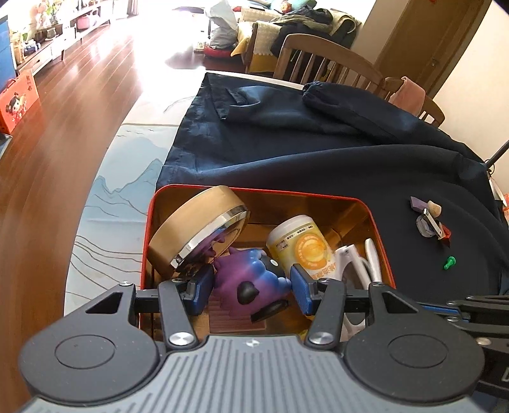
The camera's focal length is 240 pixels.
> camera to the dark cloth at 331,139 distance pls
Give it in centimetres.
34.3
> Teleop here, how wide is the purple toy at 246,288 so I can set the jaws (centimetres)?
4.3
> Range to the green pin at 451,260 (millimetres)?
270
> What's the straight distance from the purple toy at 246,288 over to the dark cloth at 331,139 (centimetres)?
29.5
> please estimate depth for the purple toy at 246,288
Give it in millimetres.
125
